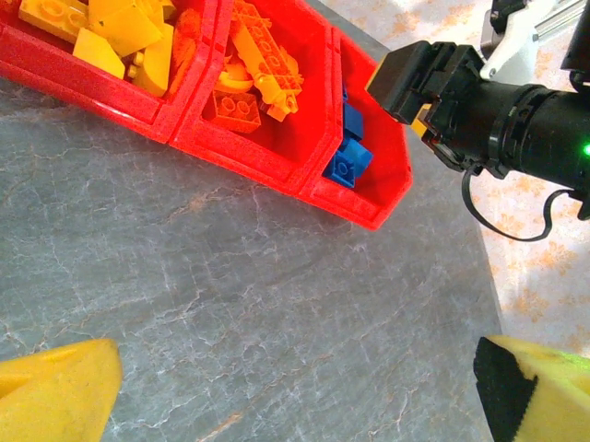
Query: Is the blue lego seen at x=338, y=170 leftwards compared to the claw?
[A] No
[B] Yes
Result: A
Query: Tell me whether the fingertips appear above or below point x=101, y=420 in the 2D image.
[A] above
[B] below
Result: A
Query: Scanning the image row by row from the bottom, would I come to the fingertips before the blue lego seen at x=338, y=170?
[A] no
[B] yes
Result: B
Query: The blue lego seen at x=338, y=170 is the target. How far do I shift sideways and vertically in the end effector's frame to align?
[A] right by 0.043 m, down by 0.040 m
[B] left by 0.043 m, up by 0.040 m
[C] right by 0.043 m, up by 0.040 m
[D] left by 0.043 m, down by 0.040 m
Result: A
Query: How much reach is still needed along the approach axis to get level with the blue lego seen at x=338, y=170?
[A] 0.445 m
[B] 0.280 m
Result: B
